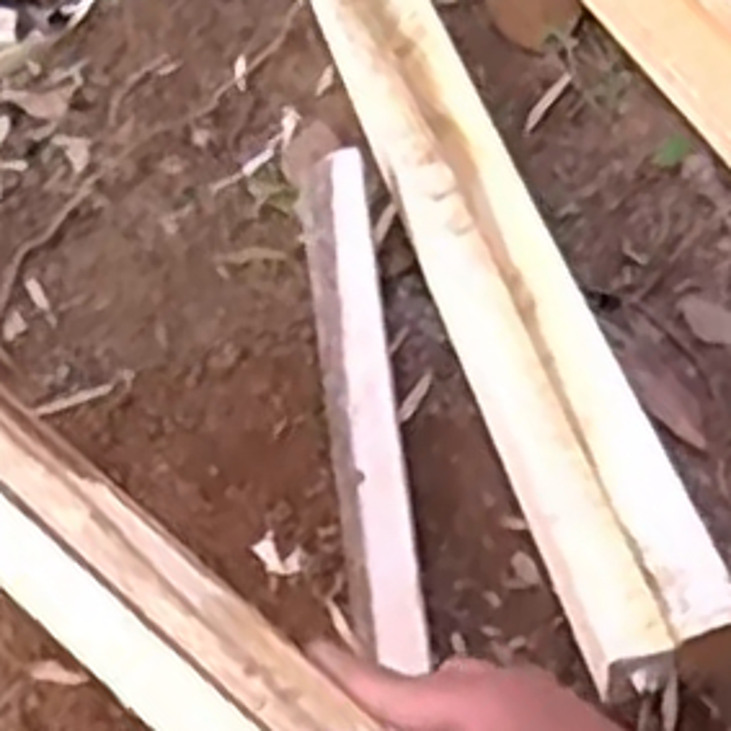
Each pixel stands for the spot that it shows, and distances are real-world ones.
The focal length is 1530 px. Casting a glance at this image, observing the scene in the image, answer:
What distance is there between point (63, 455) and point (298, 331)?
149 millimetres

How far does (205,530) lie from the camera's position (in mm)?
764

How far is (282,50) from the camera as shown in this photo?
92.4cm

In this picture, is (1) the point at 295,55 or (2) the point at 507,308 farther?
(1) the point at 295,55

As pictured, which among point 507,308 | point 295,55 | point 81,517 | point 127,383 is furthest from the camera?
point 295,55

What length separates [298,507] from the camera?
75.5 cm

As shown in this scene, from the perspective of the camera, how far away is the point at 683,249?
0.778 meters

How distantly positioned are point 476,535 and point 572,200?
194mm

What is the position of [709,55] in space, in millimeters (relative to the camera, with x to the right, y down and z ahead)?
(184, -166, 803)

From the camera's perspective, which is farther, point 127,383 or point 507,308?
point 127,383

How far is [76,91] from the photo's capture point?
0.951 m

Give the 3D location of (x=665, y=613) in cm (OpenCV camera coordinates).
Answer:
(11.6, 9.6, 59.4)

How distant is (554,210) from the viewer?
31.87 inches

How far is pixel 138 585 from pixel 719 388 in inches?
11.58

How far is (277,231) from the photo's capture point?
82.4cm

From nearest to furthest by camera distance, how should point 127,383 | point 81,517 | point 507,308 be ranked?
1. point 81,517
2. point 507,308
3. point 127,383

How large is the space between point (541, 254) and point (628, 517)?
6.52 inches

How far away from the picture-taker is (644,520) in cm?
62.6

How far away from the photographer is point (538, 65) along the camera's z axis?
0.877m

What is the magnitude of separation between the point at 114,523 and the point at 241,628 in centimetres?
8.1

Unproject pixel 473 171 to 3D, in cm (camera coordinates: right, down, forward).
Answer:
(5.6, -10.1, 79.1)

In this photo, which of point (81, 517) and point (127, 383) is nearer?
point (81, 517)
